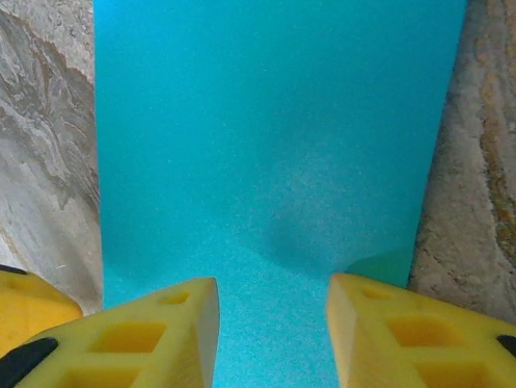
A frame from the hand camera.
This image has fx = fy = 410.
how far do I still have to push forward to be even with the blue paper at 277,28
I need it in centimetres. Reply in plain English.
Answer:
Counting only the direction the gripper points, the blue paper at 277,28 is ahead of the jaw tips by 1.4 centimetres.
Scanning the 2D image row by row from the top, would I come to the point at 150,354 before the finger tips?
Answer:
No.
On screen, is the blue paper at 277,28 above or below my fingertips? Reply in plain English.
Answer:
In the picture, the blue paper at 277,28 is above the fingertips.
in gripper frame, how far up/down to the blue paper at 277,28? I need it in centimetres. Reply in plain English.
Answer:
The up/down move of the end effector in its own frame that lines it up with the blue paper at 277,28 is 5.7 centimetres up.
